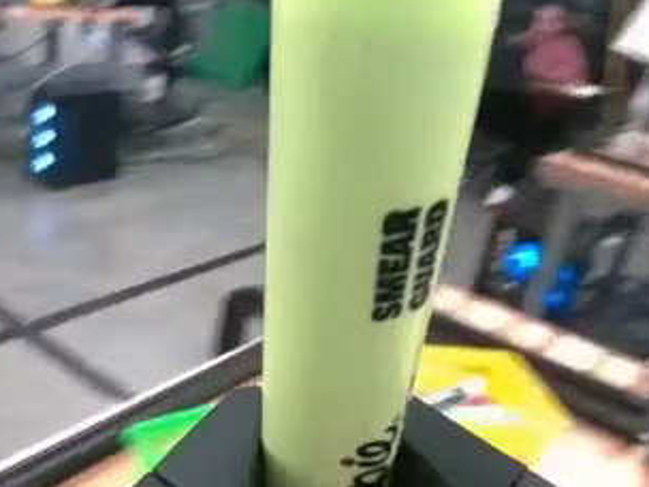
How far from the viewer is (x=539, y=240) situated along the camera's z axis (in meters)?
2.480

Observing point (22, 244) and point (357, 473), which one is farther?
point (22, 244)

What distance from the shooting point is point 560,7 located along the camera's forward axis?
13.457 ft

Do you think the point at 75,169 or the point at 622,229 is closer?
the point at 622,229

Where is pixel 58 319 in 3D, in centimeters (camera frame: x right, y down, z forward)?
(-93.6, 26.5, 233.8)

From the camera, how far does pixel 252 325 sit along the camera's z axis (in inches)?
28.63

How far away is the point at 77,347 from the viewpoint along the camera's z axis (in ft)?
7.204

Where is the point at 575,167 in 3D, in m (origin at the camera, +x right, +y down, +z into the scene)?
(0.653, -0.195, 1.911)

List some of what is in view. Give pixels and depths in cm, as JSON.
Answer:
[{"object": "yellow marker", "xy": [381, 229], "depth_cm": 6.2}]

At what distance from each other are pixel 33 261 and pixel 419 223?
9.585 ft

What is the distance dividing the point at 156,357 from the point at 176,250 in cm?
94.5

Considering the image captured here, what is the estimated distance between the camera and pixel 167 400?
1.812ft

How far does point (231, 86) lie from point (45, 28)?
1.843 metres

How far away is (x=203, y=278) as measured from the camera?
288.8 centimetres

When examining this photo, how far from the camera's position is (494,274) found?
105.24 inches

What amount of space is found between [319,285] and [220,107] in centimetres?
541.4

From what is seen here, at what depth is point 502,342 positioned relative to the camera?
0.775 meters

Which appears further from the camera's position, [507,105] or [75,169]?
[507,105]
